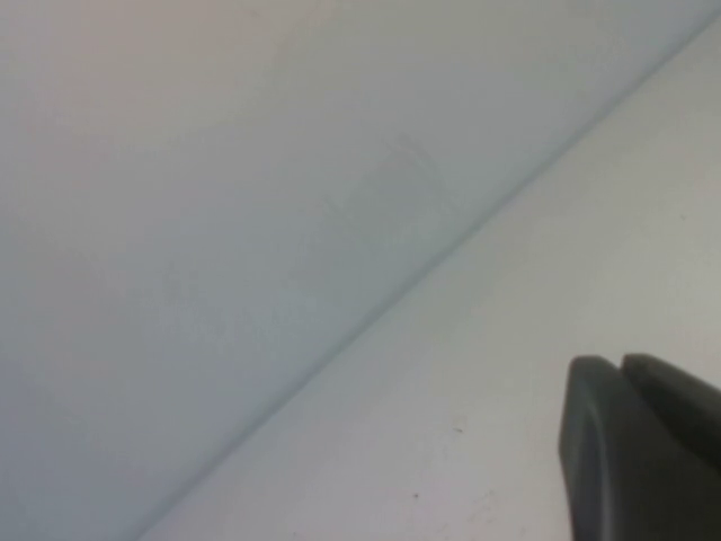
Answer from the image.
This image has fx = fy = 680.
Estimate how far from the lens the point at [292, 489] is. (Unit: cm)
74.8 centimetres.
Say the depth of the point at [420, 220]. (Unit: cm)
83.0 centimetres.
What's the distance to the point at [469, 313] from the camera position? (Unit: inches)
28.1 inches.
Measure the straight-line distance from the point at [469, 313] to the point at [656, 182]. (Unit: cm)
21.8 centimetres.
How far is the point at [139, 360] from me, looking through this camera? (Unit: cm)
83.5 centimetres.
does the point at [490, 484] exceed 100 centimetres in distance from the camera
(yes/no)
No.
